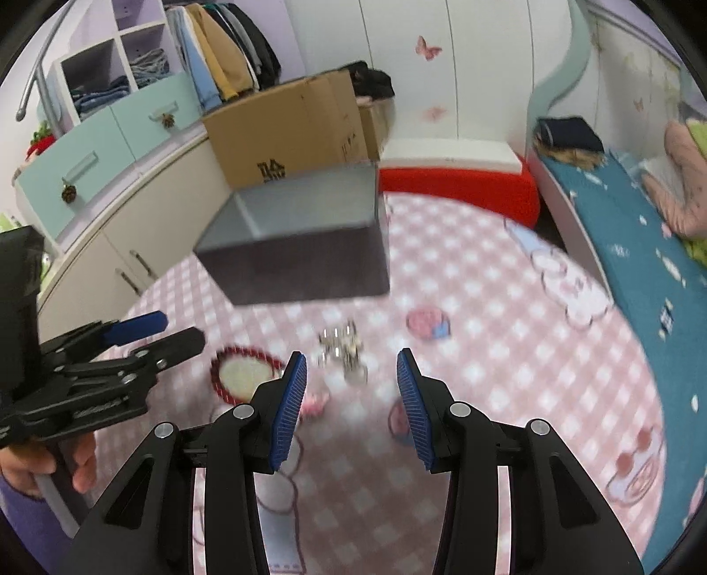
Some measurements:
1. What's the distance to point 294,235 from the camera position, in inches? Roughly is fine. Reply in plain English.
Point 294,235 appears at a camera distance of 7 in.
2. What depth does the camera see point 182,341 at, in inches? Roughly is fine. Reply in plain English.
In this image, the depth of point 182,341 is roughly 6 in.
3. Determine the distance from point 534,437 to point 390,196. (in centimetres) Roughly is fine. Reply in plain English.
The segment joining point 534,437 and point 390,196 has a length of 29 cm.
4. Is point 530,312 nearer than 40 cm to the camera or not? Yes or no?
yes
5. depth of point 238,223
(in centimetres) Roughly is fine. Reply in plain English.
Relative to the camera, point 238,223 sits at a depth of 20 cm.
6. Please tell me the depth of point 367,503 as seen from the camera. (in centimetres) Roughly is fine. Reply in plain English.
The z-distance from the camera to point 367,503 is 12 cm.
